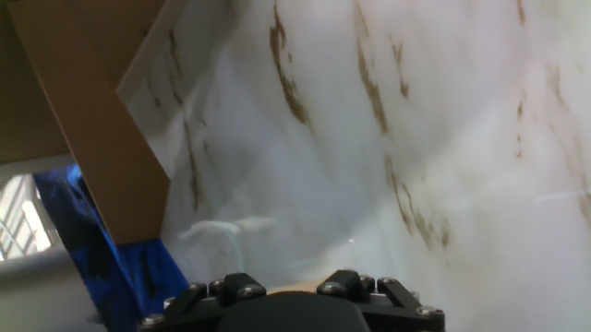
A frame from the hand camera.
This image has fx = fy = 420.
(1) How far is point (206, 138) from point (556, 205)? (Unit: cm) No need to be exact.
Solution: 30 cm
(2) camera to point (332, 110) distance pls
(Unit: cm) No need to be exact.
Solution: 33 cm
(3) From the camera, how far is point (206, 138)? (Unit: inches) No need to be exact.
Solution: 16 in
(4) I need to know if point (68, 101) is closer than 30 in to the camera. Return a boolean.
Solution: true
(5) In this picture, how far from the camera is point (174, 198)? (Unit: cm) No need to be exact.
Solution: 45 cm
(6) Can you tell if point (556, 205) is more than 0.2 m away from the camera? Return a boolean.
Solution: true
